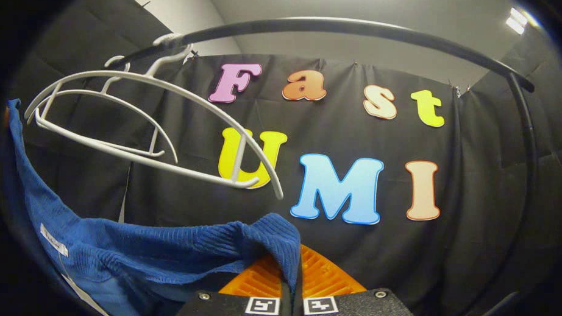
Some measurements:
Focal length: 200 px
Need depth of the garment at (156,249) from the camera. 12.8 cm
How much distance separates the camera from the spot at (412,145)? 65.8 cm
What depth does the camera see the black rail at (364,30) at? 11.6 cm
The spot at (216,249): how much farther than the spot at (279,282)? 4.0 cm
Next, the distance between the black rail at (364,30) and the garment at (156,249). 27.6 cm
Looking at this photo, what's the depth of the spot at (284,244)? 11.2 cm
Tell me which of the spot at (170,107) and the spot at (352,138) sits nearer to the lens. the spot at (352,138)
How far does the spot at (445,83) lie from the point of view of this shot? 74.2 cm
